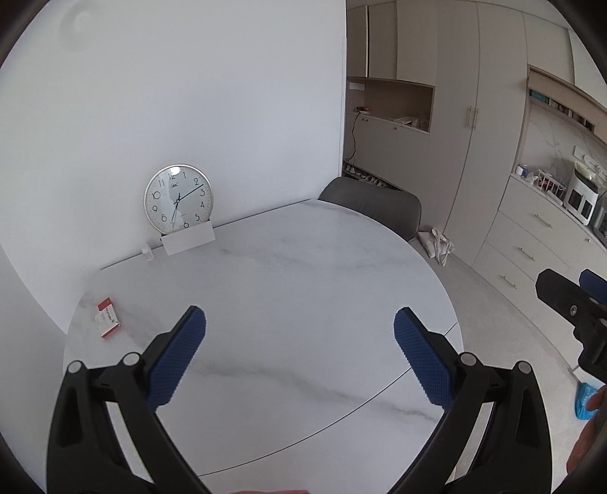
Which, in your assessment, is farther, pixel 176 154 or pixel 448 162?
pixel 448 162

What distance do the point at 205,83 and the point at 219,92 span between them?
0.197 ft

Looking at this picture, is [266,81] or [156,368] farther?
[266,81]

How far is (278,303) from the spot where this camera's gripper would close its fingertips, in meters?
0.493

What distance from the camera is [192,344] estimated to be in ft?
0.312

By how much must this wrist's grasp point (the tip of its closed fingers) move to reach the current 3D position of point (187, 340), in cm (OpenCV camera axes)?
(-5.0, 0.7, -3.9)

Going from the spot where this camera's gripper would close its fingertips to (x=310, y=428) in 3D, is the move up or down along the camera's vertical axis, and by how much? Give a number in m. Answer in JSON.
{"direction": "down", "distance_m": 0.318}

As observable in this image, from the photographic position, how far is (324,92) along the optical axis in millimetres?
798

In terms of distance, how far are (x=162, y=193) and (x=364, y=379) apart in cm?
81.0

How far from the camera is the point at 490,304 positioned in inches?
54.34

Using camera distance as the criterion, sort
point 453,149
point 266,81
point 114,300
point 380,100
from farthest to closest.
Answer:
point 380,100 → point 453,149 → point 266,81 → point 114,300

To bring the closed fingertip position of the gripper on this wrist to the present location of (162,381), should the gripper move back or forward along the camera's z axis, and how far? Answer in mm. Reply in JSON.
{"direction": "back", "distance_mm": 64}

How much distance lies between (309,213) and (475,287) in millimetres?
1618

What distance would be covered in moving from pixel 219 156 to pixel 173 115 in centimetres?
22.8

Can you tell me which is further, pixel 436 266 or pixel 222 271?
pixel 436 266

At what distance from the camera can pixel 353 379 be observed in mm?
438

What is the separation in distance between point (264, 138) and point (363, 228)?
50.4cm

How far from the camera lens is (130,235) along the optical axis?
70.3 cm

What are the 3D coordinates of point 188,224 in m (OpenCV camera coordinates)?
(-0.395, -0.082, 0.764)

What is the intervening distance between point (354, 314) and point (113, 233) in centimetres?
85.4

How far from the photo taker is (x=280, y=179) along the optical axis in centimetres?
94.1

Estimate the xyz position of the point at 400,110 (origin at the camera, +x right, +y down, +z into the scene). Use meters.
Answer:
(1.053, -1.431, 1.978)

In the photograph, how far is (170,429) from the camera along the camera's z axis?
0.323 m

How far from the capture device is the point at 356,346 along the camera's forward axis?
501 millimetres

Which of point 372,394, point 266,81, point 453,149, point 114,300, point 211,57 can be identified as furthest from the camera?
point 453,149

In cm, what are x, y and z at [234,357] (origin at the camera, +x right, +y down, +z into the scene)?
(-14.8, 25.0, 48.1)

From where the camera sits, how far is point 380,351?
0.486 m
